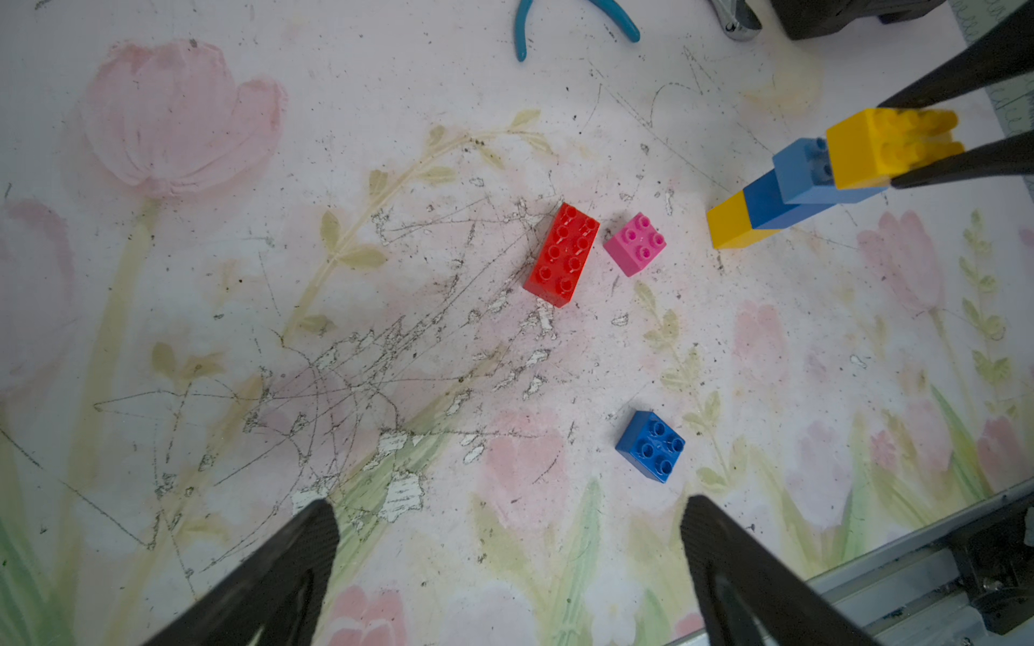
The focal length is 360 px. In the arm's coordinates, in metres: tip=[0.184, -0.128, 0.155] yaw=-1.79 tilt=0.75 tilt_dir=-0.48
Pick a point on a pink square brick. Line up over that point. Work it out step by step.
Pink square brick: pixel (633, 247)
Spot straight below the gripper: (457, 457)
Error right in the image ≈ 0.124 m
Error up in the image ≈ 0.136 m
Image right, in the arm's axes = (cos(yaw), sin(yaw)) = (cos(-1.79), sin(-1.79)) = (-0.217, -0.976)
Image up, in the arm's axes = (-sin(yaw), cos(yaw)) = (0.976, -0.217)
Move = error right * image right + error up * image up = 0.124 * (-0.217, -0.976) + 0.136 * (0.976, -0.217) = (0.106, -0.151) m
New position = tip + move = (0.184, -0.128) + (0.106, -0.151) = (0.290, -0.279) m
Distance to move = sqrt(0.106^2 + (-0.151)^2) = 0.184 m
Lined up before moving (within 0.02 m)? 0.184 >= 0.02, so no
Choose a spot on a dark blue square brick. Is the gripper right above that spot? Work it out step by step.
Dark blue square brick: pixel (651, 445)
Spot straight below the gripper: (457, 457)
Error right in the image ≈ 0.124 m
Error up in the image ≈ 0.006 m
Image right, in the arm's axes = (cos(yaw), sin(yaw)) = (cos(-1.79), sin(-1.79)) = (-0.217, -0.976)
Image up, in the arm's axes = (-sin(yaw), cos(yaw)) = (0.976, -0.217)
Move = error right * image right + error up * image up = 0.124 * (-0.217, -0.976) + 0.006 * (0.976, -0.217) = (-0.021, -0.122) m
New position = tip + move = (0.184, -0.128) + (-0.021, -0.122) = (0.163, -0.250) m
Distance to move = sqrt((-0.021)^2 + (-0.122)^2) = 0.124 m
Lined up (within 0.02 m)? 0.124 >= 0.02, so no
